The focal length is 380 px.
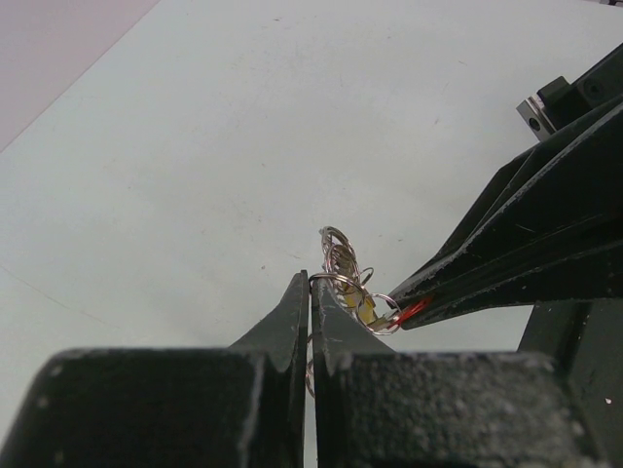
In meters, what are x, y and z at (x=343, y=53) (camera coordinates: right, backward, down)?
(0.039, -0.529, -0.257)

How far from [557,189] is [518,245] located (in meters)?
0.021

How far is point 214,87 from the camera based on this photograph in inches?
21.23

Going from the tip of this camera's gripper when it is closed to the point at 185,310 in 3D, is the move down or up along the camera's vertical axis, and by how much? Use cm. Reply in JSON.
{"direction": "down", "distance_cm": 5.8}

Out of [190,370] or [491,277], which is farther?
[491,277]

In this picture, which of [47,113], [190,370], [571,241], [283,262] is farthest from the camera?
[47,113]

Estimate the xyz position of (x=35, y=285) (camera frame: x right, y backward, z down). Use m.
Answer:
(-0.323, -0.436, 0.056)

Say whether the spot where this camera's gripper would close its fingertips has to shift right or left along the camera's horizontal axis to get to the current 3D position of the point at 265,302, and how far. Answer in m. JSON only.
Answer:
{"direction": "left", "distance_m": 0.048}

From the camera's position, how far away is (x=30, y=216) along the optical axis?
0.484 m

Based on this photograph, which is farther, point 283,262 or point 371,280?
point 283,262

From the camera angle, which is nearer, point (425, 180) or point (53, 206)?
point (425, 180)

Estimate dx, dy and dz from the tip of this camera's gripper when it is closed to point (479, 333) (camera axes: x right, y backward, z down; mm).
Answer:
(149, -189, 69)

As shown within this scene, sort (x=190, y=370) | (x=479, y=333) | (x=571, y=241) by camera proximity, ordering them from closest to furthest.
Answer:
(x=190, y=370), (x=571, y=241), (x=479, y=333)

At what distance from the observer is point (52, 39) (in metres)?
0.550

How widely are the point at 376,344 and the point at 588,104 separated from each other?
0.137 meters

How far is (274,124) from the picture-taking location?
0.490m

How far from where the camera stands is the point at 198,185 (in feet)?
1.526

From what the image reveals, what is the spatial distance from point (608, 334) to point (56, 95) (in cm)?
76.4

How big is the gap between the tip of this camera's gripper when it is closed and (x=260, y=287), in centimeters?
25.0

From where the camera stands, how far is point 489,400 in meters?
0.032

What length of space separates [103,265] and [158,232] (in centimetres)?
7.1

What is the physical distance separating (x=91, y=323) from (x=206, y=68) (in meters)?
0.383

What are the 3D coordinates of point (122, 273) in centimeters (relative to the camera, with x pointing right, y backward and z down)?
(-21.7, -42.5, 4.1)

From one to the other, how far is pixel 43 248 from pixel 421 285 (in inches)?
19.16

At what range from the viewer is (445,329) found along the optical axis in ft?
1.132

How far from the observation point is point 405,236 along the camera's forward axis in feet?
1.286

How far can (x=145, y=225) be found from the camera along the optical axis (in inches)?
17.70
